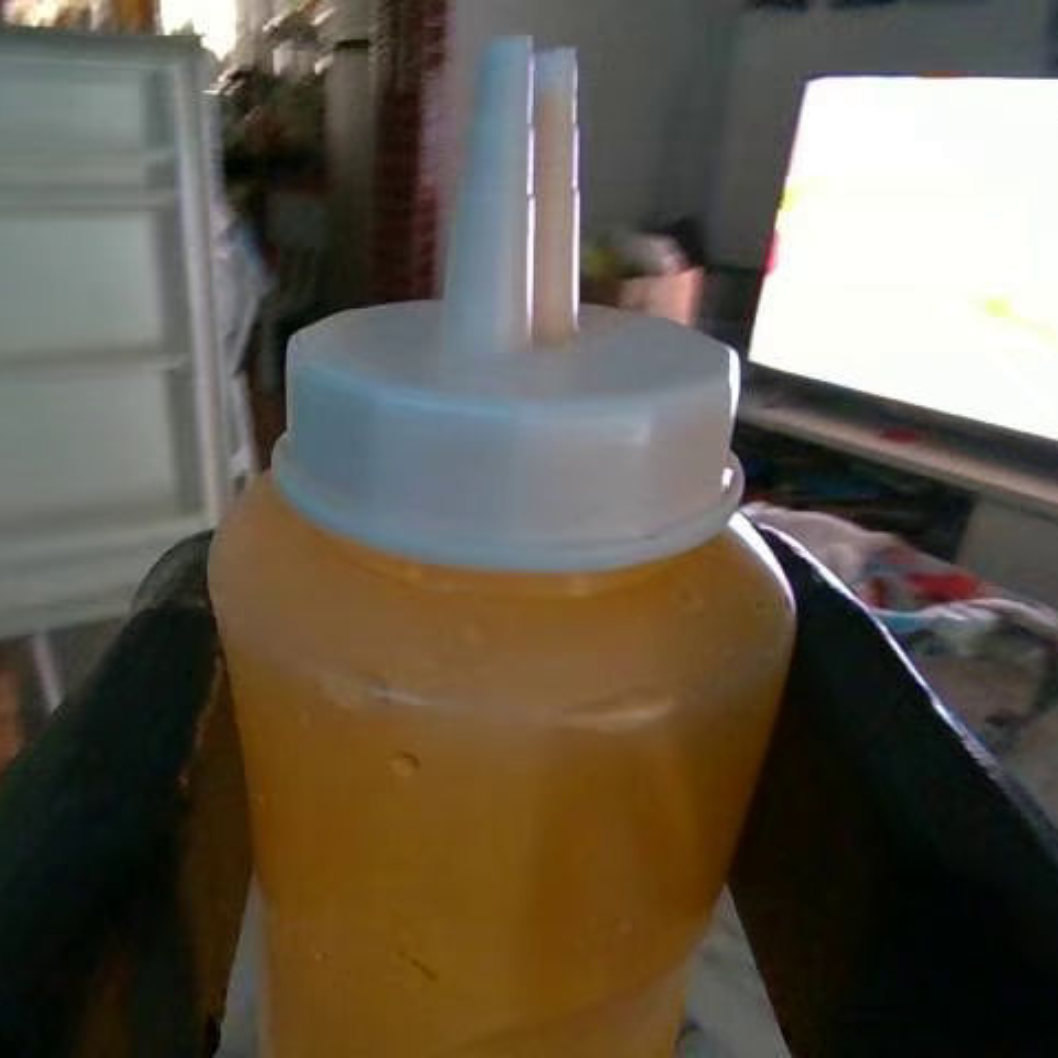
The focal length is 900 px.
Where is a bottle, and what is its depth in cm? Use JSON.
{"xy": [505, 616], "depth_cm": 6.1}
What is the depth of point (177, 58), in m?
0.920
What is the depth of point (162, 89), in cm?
92.6
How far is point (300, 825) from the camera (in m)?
0.069
